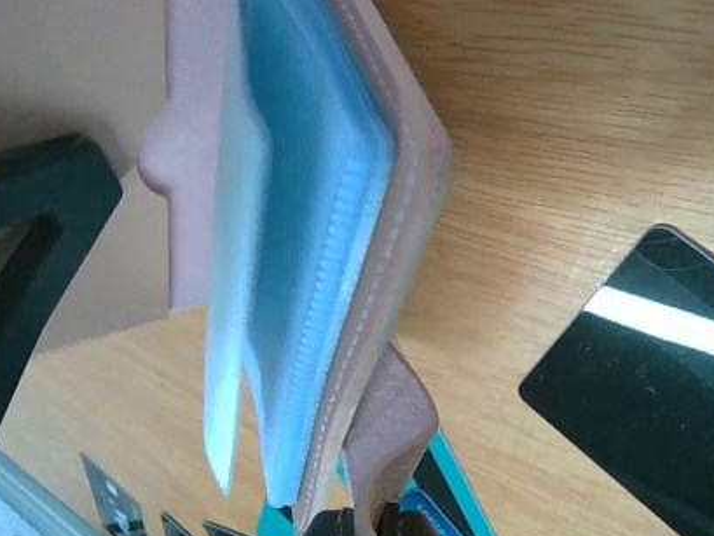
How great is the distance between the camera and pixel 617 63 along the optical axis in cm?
10.3

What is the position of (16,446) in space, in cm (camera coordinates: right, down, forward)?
(-25.2, 13.2, 50.2)

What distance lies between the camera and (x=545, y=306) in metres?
0.13

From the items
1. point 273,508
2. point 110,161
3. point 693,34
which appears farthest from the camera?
point 273,508

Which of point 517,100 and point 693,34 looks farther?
point 517,100

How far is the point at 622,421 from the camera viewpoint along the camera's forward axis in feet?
0.43

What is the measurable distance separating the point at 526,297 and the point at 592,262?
0.02m

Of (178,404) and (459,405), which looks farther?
(178,404)

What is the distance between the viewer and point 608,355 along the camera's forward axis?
0.419ft

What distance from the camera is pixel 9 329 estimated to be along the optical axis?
13.2 centimetres

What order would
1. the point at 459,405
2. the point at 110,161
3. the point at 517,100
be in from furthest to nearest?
the point at 459,405 → the point at 110,161 → the point at 517,100

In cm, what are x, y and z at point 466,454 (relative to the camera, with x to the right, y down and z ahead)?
(2.7, 4.7, 16.9)

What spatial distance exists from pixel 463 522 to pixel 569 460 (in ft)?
0.16

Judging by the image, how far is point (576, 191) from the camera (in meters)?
0.12

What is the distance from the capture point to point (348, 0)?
0.361 feet

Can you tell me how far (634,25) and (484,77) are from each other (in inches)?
1.05

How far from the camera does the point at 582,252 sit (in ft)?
0.40

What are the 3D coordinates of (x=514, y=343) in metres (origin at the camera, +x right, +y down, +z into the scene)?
(0.033, 0.016, 0.142)

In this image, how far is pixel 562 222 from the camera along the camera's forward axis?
0.12 m

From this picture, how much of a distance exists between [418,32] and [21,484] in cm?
56.1

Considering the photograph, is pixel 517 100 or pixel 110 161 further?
pixel 110 161

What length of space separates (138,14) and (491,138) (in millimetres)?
67

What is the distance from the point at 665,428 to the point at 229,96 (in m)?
0.11
